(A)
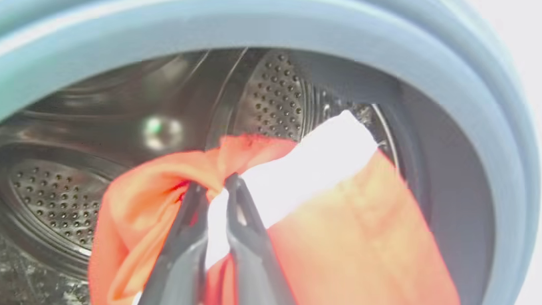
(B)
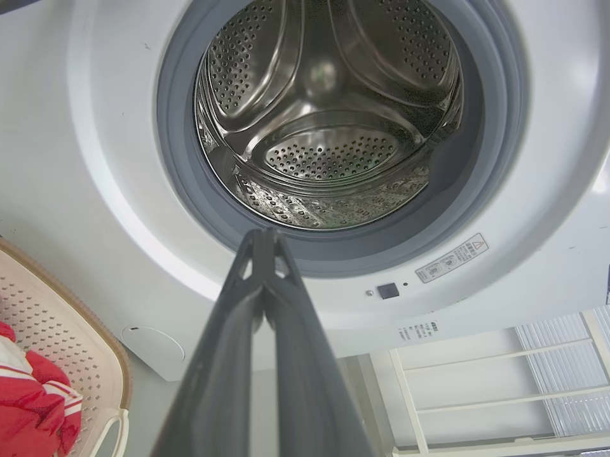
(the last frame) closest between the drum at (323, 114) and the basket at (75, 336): The basket.
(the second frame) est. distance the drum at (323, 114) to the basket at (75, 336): 59 cm.
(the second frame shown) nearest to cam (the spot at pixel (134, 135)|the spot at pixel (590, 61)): The spot at pixel (590, 61).
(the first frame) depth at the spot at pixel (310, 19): 10 cm.
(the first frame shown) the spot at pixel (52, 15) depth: 8 cm.
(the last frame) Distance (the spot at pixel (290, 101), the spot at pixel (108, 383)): 60 cm.
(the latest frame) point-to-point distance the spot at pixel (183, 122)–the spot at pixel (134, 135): 6 cm.
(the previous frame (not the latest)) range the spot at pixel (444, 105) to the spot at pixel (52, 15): 14 cm.
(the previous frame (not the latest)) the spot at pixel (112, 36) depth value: 9 cm.
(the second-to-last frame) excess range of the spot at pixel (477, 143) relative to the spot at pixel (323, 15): 5 cm.
